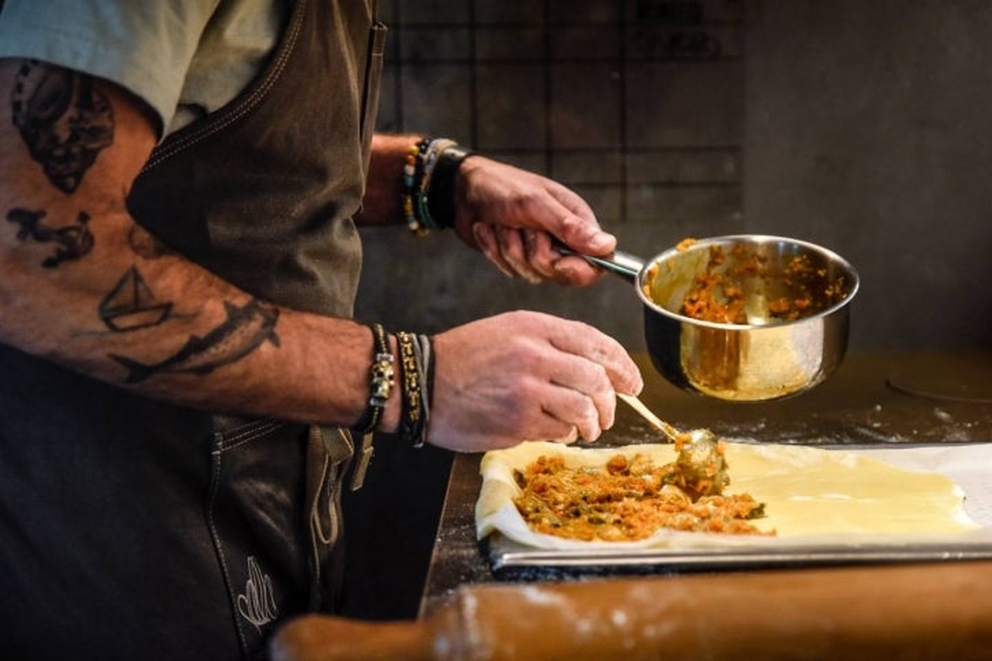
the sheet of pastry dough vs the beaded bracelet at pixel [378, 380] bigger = sheet of pastry dough
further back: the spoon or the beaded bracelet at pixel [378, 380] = spoon
